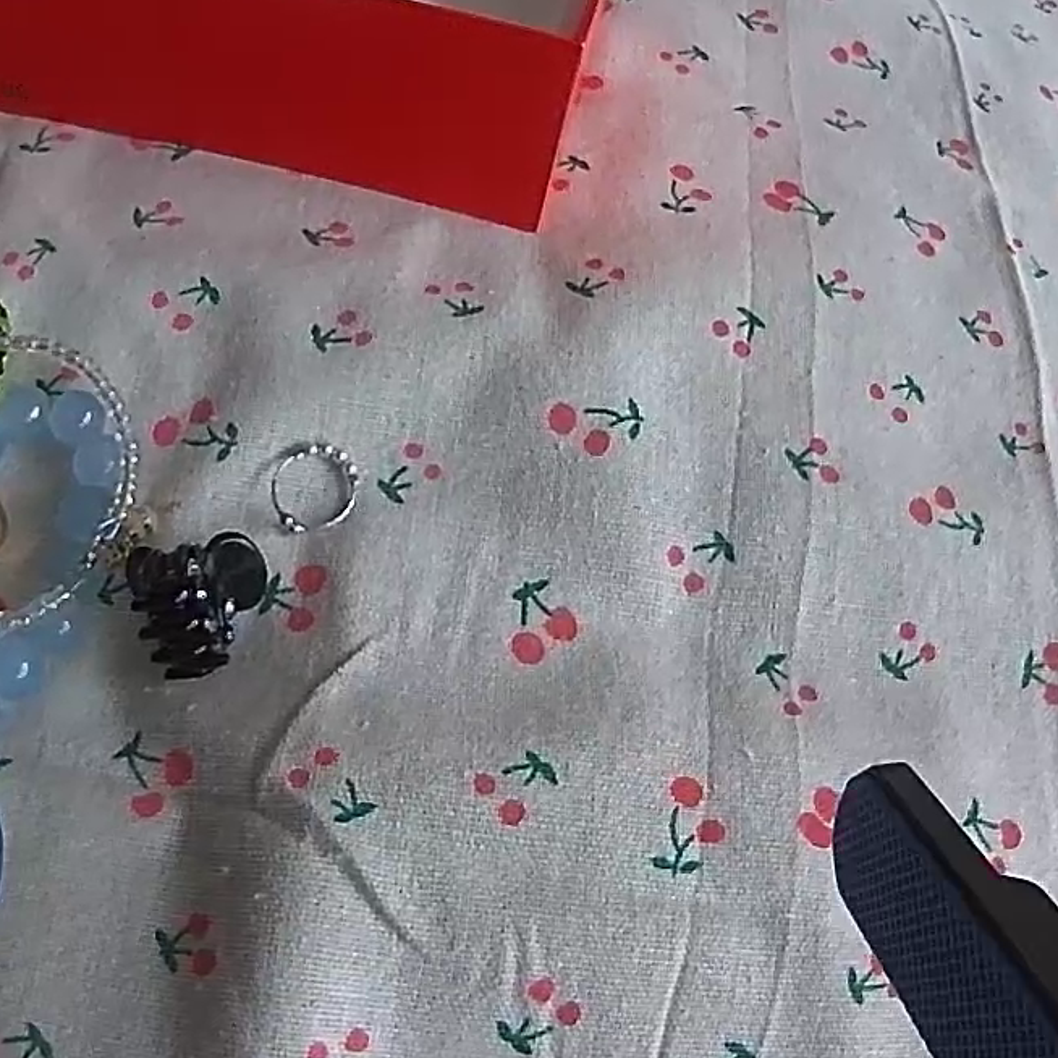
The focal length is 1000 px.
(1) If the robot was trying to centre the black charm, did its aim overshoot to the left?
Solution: no
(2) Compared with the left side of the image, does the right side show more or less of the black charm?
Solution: less
